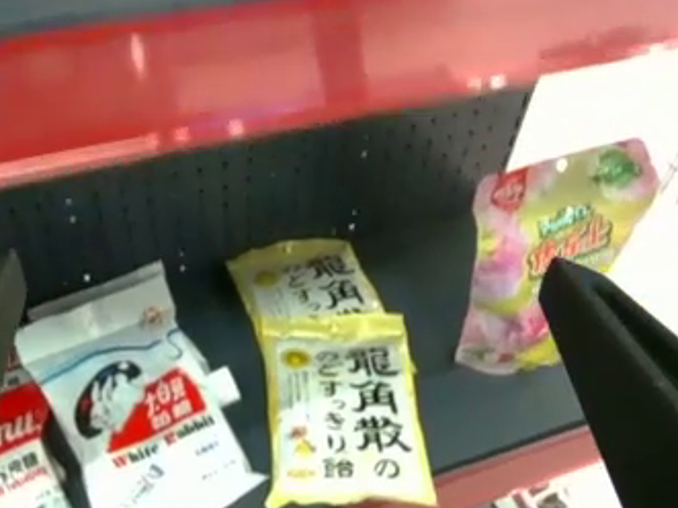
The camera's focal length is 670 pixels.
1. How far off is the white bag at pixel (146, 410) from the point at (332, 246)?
11.1 inches
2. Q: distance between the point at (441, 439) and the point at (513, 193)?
8.4 inches
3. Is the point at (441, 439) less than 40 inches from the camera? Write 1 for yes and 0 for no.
1
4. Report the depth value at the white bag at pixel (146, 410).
20.5 inches
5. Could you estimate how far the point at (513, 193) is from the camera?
22.1 inches
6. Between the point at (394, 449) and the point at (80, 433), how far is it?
9.9 inches
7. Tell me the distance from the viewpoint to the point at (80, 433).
19.7 inches
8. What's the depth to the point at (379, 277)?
28.3 inches
